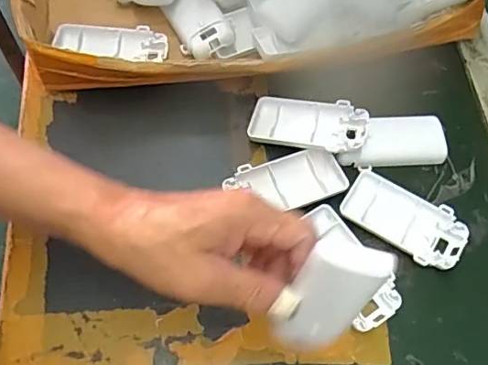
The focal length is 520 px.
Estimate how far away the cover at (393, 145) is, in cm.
44.0
